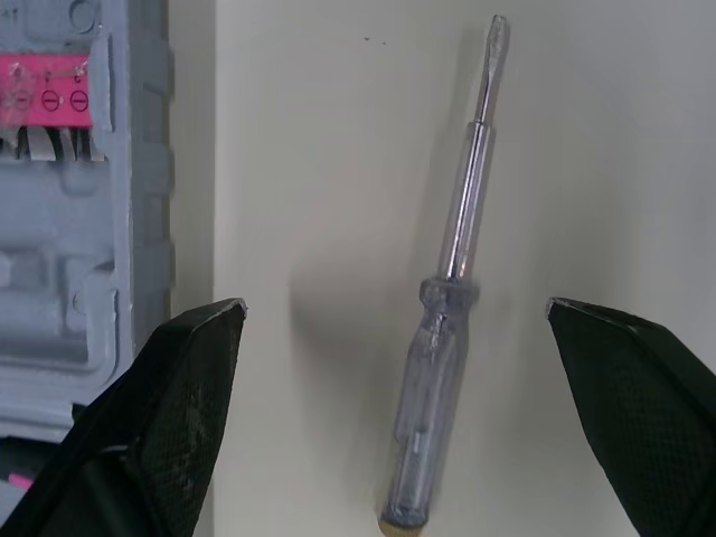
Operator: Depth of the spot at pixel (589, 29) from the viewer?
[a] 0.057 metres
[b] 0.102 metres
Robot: [b] 0.102 metres
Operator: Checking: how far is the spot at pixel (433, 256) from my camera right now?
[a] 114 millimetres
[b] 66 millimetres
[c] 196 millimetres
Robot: [a] 114 millimetres
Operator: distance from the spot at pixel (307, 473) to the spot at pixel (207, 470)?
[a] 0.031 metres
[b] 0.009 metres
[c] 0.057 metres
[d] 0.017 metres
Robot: [c] 0.057 metres
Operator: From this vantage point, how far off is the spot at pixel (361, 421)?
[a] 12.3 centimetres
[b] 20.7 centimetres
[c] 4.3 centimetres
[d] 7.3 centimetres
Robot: [a] 12.3 centimetres
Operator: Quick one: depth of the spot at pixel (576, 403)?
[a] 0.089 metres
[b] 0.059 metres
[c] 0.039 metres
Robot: [a] 0.089 metres
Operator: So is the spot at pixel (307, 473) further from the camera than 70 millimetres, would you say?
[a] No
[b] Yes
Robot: [b] Yes
